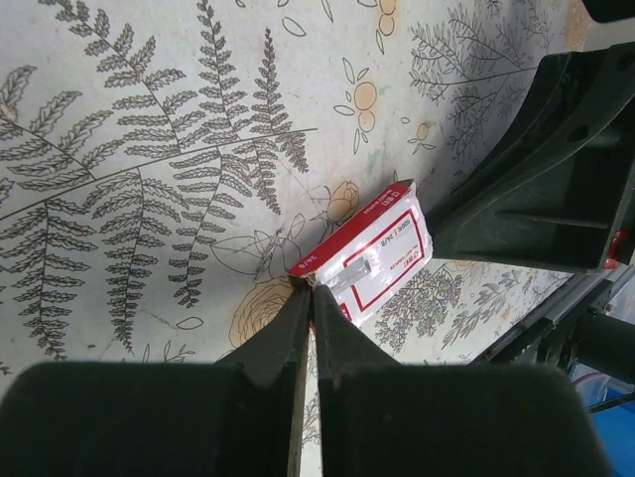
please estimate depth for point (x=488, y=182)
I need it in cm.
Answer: The depth is 19.3 cm.
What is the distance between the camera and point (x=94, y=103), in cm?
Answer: Point (x=94, y=103) sits about 9.8 cm away.
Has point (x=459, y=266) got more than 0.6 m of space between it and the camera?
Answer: no
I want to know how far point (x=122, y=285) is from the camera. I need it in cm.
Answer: I'd estimate 11.4 cm.
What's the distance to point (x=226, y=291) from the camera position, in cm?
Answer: Close to 13.8 cm.
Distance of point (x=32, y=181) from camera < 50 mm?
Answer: no
